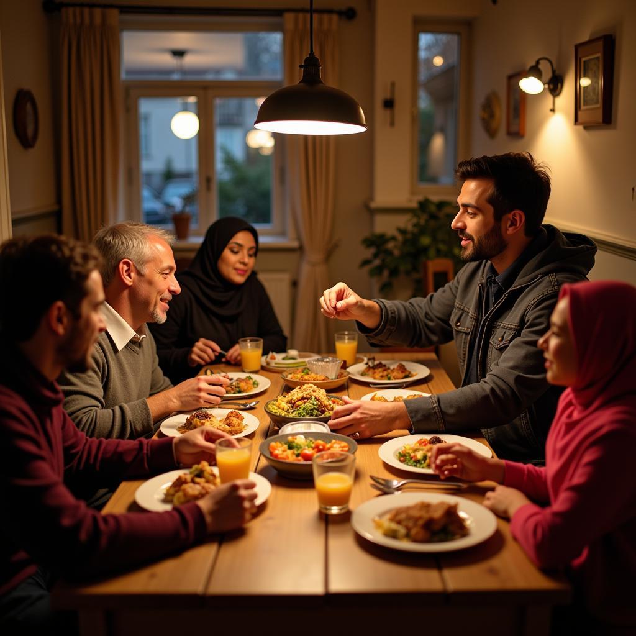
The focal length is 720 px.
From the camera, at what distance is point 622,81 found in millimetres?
2934

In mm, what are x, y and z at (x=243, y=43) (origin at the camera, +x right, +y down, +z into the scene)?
(-551, -2023, 5281)

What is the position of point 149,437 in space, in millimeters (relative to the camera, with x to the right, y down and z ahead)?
(-507, 360, 2158)

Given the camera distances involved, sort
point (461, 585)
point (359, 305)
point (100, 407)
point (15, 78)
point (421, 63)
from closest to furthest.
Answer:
point (461, 585) → point (100, 407) → point (359, 305) → point (15, 78) → point (421, 63)

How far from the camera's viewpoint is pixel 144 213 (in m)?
5.52

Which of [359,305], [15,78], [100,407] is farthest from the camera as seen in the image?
[15,78]

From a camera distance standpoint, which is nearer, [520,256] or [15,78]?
[520,256]

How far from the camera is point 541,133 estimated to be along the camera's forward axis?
3.80 m

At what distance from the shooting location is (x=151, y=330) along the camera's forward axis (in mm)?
3312

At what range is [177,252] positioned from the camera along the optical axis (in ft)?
17.1

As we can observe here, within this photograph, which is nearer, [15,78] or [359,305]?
[359,305]

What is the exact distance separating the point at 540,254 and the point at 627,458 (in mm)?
983

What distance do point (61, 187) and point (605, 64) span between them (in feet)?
11.9

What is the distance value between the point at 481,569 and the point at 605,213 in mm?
2232

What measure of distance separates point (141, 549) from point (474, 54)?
460 cm

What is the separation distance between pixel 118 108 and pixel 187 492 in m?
4.02

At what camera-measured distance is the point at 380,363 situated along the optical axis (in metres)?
2.70

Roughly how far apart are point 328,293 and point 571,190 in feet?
5.16

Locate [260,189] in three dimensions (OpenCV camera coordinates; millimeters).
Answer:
(-440, -983, 5500)

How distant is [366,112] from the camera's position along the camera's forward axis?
202 inches

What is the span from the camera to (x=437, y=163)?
5328mm

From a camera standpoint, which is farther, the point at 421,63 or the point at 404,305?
the point at 421,63

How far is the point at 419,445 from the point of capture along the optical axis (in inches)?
72.6
